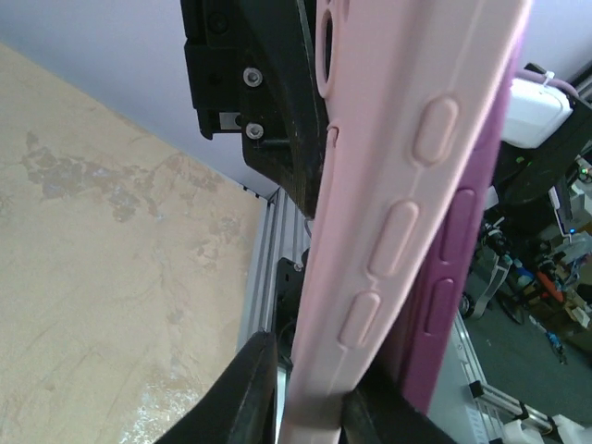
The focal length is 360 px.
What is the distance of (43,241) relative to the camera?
0.397 metres

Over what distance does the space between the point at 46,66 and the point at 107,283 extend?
0.432 meters

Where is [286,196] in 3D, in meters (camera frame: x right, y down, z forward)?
(-0.024, -0.058, 0.786)

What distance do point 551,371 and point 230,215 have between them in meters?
3.277

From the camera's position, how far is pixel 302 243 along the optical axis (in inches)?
27.93

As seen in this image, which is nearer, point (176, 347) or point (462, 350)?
point (176, 347)

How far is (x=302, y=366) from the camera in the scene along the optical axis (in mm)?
64

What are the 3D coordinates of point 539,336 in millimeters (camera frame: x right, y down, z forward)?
(2154, 1004, 3175)

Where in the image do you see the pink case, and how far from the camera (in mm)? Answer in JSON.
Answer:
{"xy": [398, 213], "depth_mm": 45}

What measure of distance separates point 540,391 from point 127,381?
2.963m

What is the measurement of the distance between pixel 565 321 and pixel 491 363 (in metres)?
1.459

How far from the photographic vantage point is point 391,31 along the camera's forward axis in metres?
0.039

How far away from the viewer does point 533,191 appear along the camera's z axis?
1.307 ft

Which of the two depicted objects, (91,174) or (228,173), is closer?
(91,174)

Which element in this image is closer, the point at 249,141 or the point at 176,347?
the point at 249,141

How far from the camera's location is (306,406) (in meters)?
0.068

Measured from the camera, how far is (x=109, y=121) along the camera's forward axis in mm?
591

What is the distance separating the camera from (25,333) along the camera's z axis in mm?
332
